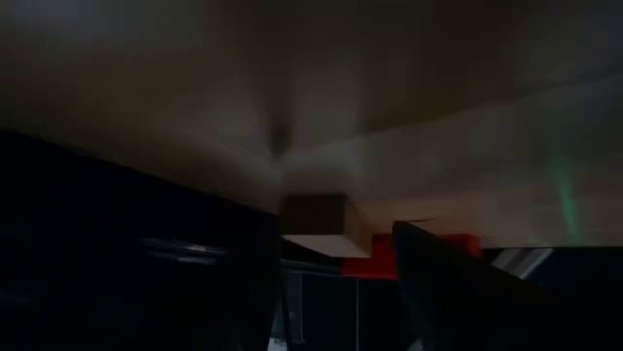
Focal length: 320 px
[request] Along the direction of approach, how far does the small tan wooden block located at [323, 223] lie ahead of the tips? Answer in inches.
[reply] 0.2 inches
